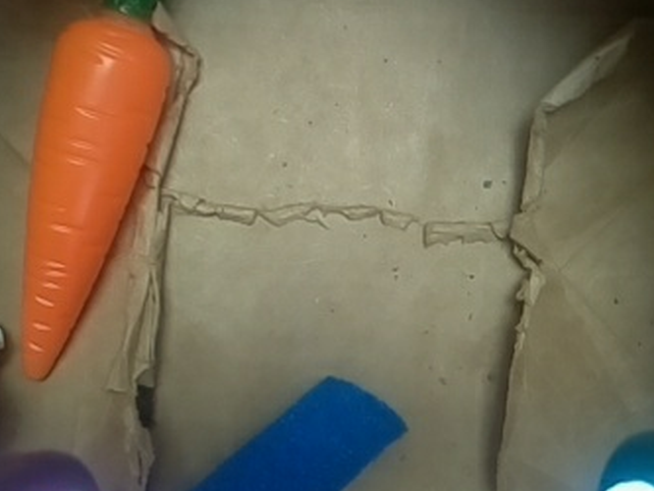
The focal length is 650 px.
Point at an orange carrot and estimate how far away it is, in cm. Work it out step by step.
Pixel: (110, 63)
Edges: (40, 122), (147, 145)
Size in the image = √((147 − 40)² + (145 − 122)²) = 109 px
Real size ≈ 2.7 cm
Distance = focal length × real size / size in the image = 650 × 2.7 / 109 = 16.1 cm
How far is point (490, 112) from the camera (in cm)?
19.1
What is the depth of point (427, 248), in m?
0.193
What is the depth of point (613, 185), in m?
0.192
